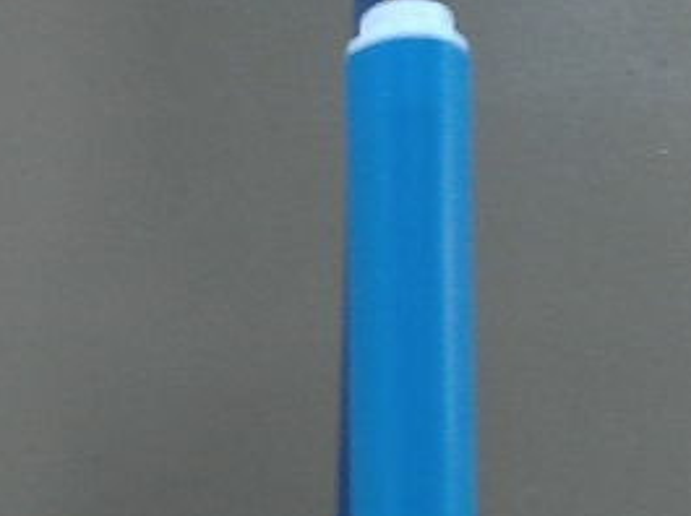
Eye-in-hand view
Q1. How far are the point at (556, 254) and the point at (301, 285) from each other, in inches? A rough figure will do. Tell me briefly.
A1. The distance separating the point at (556, 254) and the point at (301, 285) is roughly 3 in.

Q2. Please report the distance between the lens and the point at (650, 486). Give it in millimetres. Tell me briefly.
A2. From the lens, the point at (650, 486) is about 391 mm away.

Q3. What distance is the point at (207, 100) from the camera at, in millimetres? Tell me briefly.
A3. Relative to the camera, the point at (207, 100) sits at a depth of 433 mm.

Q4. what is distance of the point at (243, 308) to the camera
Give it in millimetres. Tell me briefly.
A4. From where the picture was taken, the point at (243, 308) is about 418 mm away.

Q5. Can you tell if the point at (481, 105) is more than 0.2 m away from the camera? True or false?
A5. True

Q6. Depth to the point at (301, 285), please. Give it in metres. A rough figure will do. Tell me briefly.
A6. Measured from the camera, the point at (301, 285) is 0.42 m away.

